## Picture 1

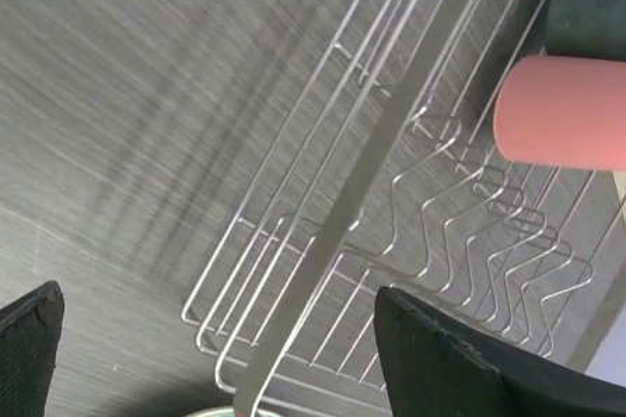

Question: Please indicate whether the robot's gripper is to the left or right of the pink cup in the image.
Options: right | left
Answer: left

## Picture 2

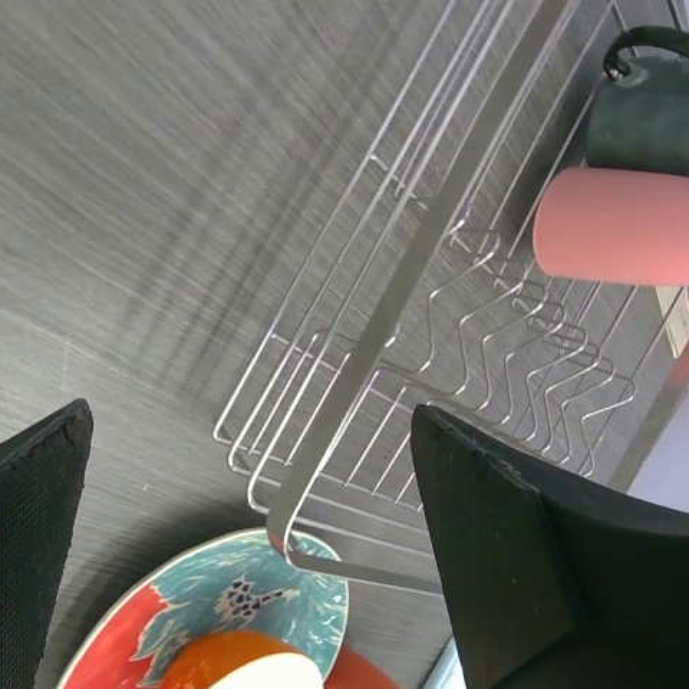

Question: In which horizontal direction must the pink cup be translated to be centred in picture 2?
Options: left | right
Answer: left

